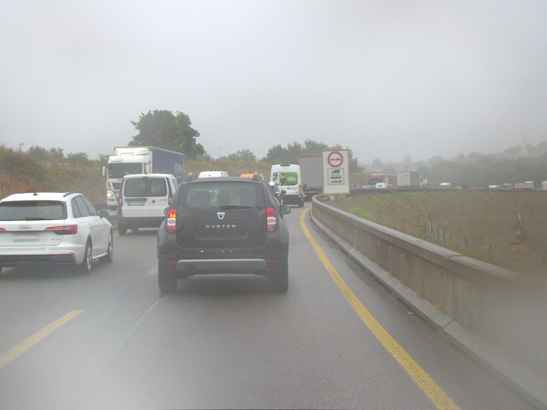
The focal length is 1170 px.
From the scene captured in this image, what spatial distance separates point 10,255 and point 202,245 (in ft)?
15.4

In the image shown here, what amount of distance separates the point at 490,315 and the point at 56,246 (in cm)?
1065

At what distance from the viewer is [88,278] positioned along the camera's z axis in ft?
61.8

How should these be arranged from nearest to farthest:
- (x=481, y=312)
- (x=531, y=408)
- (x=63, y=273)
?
(x=531, y=408)
(x=481, y=312)
(x=63, y=273)

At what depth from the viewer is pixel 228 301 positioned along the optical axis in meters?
15.3

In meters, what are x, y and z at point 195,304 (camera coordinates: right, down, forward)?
(-1.02, 1.28, 15.26)

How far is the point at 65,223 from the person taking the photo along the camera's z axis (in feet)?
61.7

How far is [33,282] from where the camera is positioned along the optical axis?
61.5 feet

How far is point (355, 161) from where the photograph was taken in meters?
52.9

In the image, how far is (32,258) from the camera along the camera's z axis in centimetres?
1878

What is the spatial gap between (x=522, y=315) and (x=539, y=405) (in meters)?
1.07

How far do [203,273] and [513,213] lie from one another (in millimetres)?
6168

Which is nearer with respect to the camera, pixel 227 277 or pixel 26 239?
pixel 227 277

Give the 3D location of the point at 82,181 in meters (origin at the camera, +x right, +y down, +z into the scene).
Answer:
(-3.09, -0.38, 18.92)

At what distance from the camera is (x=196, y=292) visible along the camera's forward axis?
1545 centimetres

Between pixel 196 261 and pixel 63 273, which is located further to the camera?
pixel 63 273

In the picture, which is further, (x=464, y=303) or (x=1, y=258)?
(x=1, y=258)

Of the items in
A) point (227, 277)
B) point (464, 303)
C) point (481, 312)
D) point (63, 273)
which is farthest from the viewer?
point (63, 273)

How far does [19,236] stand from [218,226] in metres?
4.80

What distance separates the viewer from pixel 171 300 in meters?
15.4

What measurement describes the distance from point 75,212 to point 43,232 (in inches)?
24.9

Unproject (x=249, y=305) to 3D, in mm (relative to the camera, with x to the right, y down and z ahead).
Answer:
(-310, 1305, 15338)

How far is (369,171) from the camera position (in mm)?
52851
